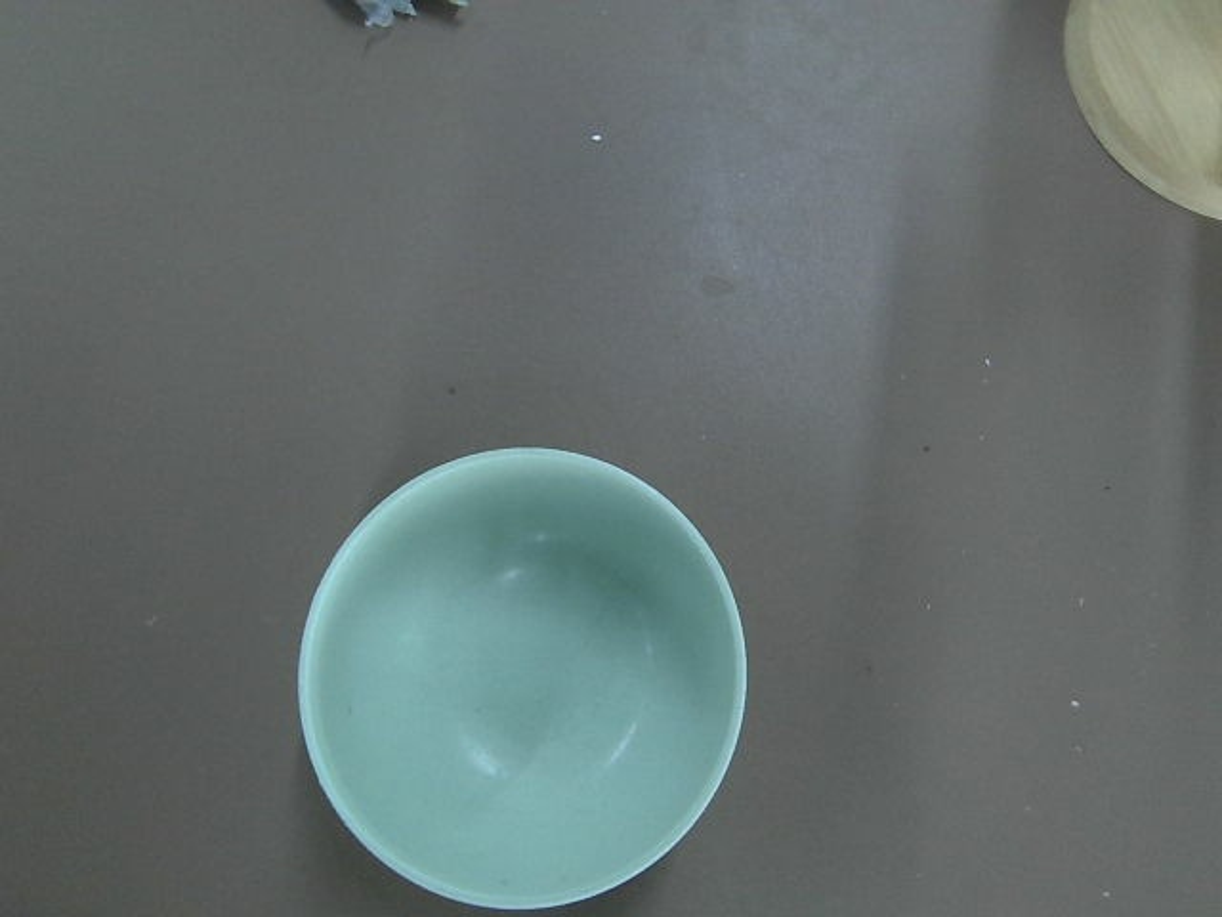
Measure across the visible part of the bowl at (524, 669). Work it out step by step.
Actual span ≈ 13.4 cm
Opposite edges: (300, 679), (745, 679)
Span in the image = 745 − 300 = 445 px
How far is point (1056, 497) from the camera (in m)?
0.336
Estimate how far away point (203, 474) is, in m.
0.334
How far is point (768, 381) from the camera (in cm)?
34.4
